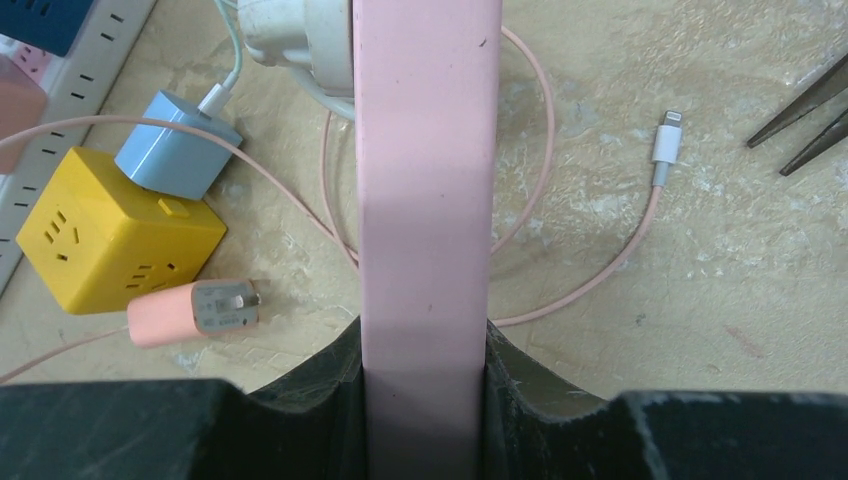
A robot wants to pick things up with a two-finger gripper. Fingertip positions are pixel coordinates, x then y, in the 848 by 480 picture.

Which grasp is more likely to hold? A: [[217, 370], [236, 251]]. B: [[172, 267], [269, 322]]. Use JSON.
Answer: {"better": "A", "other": "blocked"}

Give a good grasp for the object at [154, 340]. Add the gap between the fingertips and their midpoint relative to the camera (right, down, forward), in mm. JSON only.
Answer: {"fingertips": [[189, 359], [244, 275]], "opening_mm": 58, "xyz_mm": [-114, 38, 228]}

